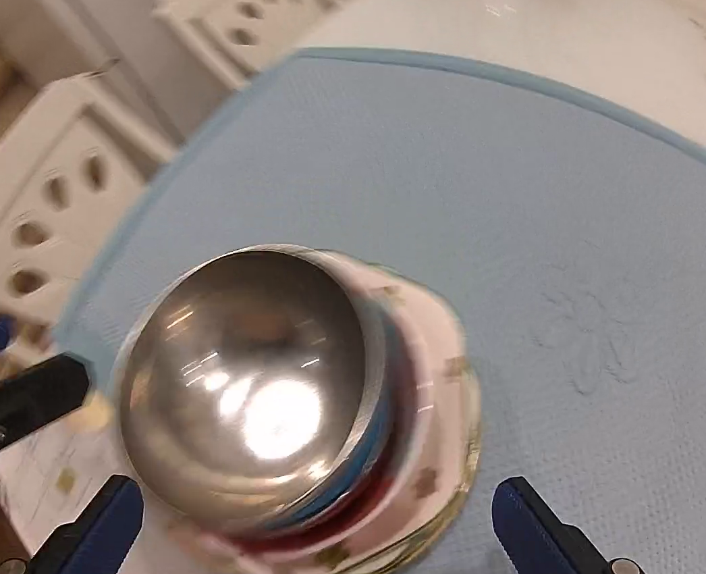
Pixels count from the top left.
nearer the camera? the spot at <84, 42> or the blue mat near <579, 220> The nearer one is the blue mat near <579, 220>.
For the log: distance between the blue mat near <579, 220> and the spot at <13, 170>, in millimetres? Around 561 millimetres, point to point.
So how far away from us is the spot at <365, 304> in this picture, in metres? Around 0.141 metres.
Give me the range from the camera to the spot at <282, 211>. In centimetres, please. Around 34.2 centimetres.
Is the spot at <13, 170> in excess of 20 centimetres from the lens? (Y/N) Y
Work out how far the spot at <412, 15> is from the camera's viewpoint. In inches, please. About 20.2 inches from the camera.
